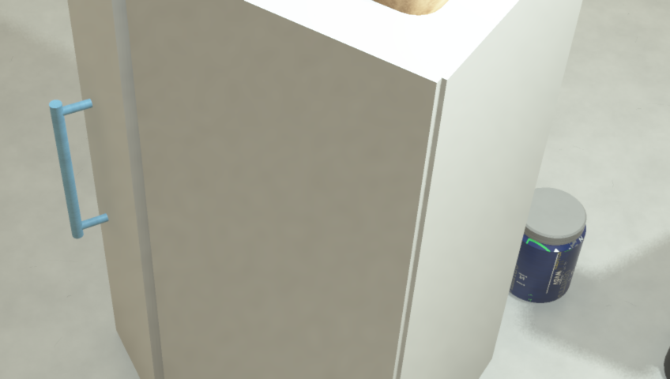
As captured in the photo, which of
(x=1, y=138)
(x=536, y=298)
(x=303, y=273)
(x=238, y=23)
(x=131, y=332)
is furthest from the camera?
(x=1, y=138)

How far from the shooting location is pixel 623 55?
1.616 metres

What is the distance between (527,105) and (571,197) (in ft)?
1.307

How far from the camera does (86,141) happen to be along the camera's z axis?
143.2cm

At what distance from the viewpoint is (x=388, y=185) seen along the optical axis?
73.9 centimetres

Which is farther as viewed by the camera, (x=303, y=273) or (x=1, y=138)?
(x=1, y=138)

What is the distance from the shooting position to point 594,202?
1.400 m

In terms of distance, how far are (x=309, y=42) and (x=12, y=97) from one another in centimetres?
89.1

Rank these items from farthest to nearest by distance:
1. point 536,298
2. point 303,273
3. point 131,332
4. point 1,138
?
point 1,138 → point 536,298 → point 131,332 → point 303,273

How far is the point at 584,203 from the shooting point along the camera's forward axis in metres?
1.398

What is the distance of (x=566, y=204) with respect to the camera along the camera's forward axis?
1233mm

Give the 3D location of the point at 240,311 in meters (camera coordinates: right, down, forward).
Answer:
(-0.080, 0.104, 0.940)

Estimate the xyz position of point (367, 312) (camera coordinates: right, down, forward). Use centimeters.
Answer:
(2.5, 9.3, 83.9)

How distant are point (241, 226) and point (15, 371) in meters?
0.445

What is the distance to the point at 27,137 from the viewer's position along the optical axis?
143.1cm

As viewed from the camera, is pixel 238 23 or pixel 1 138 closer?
pixel 238 23

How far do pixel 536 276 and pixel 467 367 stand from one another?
0.581ft

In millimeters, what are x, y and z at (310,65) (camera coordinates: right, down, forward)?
(-15, -80, 710)

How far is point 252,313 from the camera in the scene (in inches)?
36.65

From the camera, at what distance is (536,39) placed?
31.66 inches

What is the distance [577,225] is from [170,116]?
0.554 meters

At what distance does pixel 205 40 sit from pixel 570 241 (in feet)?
1.940

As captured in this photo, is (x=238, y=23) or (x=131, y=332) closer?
(x=238, y=23)
